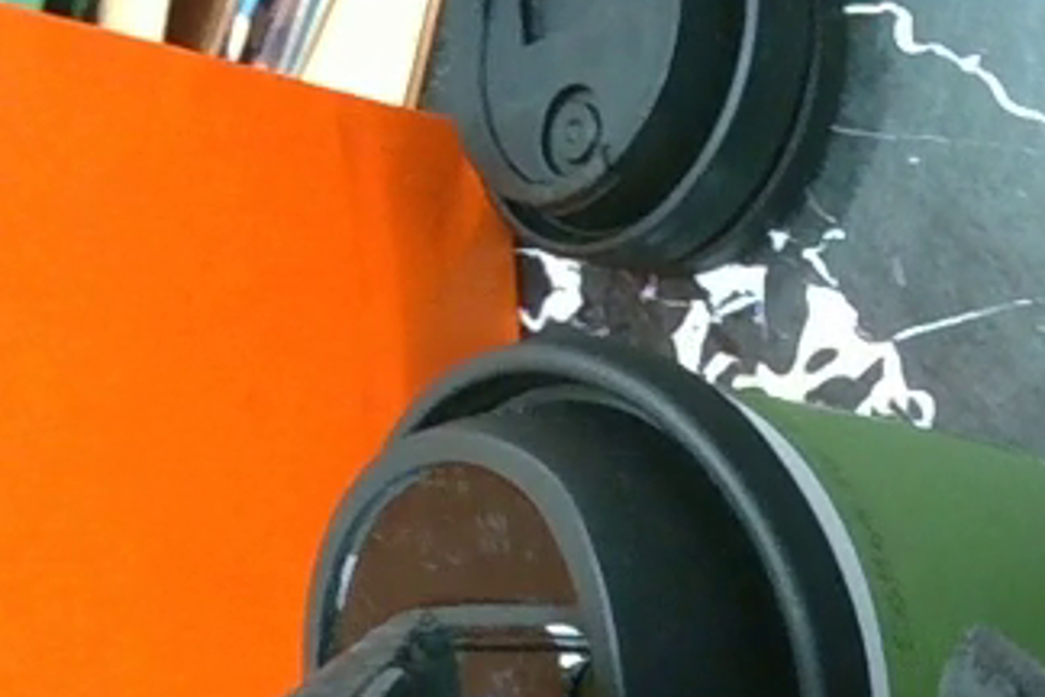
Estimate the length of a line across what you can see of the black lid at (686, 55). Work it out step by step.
Physical span ≈ 7.8 cm
Edge pixels: (481, 34), (841, 72)
Span in pixels = sqrt((841 - 481)^2 + (72 - 34)^2) = 362 px
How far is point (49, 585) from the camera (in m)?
0.249
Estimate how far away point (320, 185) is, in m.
0.301
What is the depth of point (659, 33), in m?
0.263
